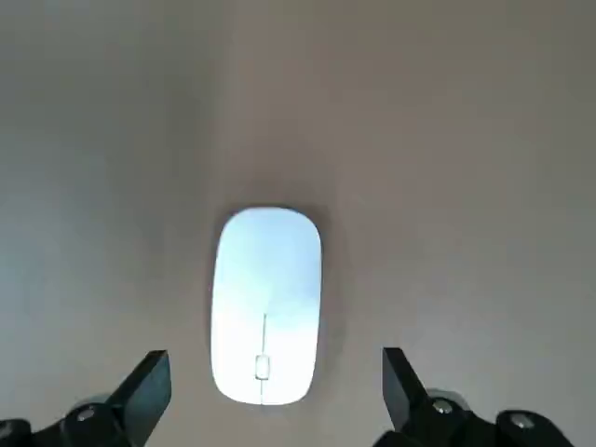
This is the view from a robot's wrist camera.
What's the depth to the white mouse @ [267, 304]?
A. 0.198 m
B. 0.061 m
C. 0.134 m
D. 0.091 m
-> A. 0.198 m
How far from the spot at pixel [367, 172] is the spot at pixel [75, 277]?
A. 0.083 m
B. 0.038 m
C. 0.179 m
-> C. 0.179 m
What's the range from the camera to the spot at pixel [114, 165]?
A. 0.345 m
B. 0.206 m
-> B. 0.206 m
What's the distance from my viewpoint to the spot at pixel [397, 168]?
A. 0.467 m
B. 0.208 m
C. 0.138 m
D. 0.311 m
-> B. 0.208 m
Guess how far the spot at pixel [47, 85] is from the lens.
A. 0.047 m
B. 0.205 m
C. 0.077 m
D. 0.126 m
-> B. 0.205 m
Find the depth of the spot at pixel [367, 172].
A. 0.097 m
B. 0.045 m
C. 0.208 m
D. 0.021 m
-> C. 0.208 m
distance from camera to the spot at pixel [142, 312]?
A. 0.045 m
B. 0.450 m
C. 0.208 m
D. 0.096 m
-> C. 0.208 m
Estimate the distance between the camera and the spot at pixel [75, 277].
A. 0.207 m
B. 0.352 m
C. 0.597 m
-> A. 0.207 m
